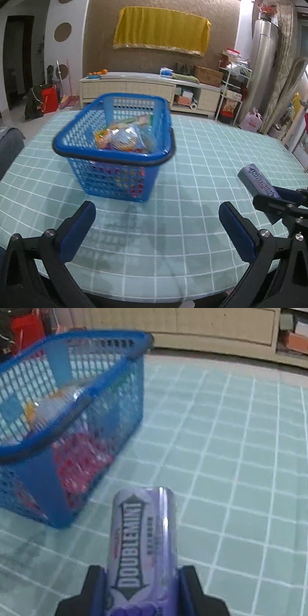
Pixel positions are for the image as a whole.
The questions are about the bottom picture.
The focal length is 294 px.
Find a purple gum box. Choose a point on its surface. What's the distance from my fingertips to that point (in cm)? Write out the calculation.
Where the fingertips would meet: pixel (143, 578), depth ≈ 12.9 cm
Purple gum box: pixel (141, 575), depth ≈ 10.7 cm
Forward = object depth - fingertip depth = 10.7 - 12.9 = -2.2 cm
Right of the fingertips ≈ -0.1 cm
Down from the fingertips ≈ -0.7 cm
Total distance = √(forward² + right² + down²) = √((-2.2)² + (-0.1)² + (-0.7)²) = 2.3 cm
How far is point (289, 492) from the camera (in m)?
0.305
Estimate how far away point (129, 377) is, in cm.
31.3
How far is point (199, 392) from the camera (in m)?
0.455
